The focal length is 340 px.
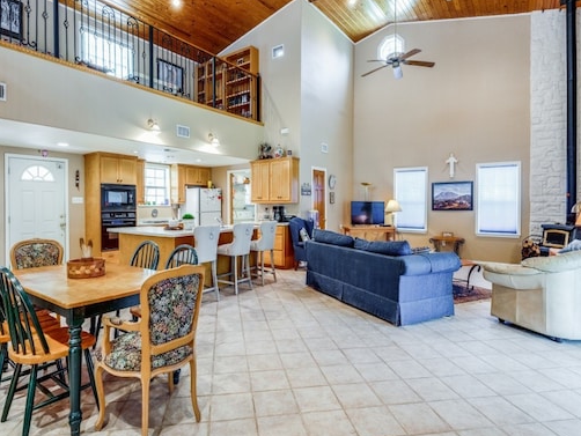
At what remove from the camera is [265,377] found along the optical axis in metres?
2.60

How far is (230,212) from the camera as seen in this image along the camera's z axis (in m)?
8.29

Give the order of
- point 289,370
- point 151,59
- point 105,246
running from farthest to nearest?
point 105,246 → point 151,59 → point 289,370

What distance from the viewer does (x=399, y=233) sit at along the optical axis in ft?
28.0

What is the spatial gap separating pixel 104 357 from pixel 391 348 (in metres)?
2.41

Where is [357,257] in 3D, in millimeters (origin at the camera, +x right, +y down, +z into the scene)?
(816, 492, 4294)

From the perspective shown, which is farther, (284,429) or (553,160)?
(553,160)

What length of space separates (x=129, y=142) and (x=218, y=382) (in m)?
3.96

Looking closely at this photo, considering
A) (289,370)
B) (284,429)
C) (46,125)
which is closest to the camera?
(284,429)

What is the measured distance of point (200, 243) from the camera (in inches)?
167

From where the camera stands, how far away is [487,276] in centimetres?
386

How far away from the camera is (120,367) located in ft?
6.08

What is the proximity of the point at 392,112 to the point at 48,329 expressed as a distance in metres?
8.30

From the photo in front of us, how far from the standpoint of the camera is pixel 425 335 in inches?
139

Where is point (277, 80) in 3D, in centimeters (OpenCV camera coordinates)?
(-32, -305, 756)

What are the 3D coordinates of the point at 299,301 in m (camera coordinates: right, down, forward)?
(0.10, 1.15, 4.68)

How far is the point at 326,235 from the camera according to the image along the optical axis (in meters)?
5.01

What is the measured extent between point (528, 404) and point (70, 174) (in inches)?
278

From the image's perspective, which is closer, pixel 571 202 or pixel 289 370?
pixel 289 370

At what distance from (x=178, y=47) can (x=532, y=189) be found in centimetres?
851

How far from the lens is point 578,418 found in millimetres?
2188

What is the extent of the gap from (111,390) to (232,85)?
7.43 meters

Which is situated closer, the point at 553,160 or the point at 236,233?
the point at 236,233
